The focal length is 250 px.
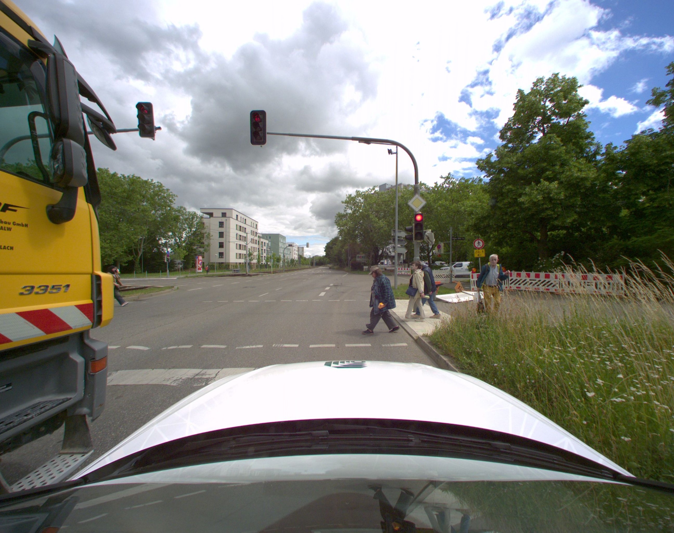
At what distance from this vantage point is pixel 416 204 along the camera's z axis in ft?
25.8

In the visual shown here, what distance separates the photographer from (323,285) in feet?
62.3

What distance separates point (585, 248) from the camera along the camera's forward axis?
12.7m

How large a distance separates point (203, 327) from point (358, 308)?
4.86 meters

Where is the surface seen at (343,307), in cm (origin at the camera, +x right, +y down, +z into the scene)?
(5, 154, 919)

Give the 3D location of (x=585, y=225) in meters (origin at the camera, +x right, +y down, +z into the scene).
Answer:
(13.79, -2.19, 14.28)

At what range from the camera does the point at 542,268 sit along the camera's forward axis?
47.1 feet

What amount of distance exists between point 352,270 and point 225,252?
40.0 metres

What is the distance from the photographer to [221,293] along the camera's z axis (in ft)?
47.8

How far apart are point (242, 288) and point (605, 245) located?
21.4 meters

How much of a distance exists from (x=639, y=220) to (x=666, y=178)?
182 centimetres

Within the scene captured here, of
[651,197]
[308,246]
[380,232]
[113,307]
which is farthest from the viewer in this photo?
[308,246]

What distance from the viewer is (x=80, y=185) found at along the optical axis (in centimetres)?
145

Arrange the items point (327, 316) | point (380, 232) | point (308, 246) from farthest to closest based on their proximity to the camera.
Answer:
point (308, 246)
point (380, 232)
point (327, 316)

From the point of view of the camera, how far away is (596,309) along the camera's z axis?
352cm

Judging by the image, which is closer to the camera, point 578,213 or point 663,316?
point 663,316

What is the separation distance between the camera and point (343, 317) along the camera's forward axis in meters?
7.54

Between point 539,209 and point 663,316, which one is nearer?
point 663,316

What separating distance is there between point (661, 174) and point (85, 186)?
720 inches

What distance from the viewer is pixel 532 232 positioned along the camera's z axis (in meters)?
15.7

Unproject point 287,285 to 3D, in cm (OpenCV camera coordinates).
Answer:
(-414, 153, 1934)

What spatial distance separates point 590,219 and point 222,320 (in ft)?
56.2

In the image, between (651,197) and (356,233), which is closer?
(651,197)
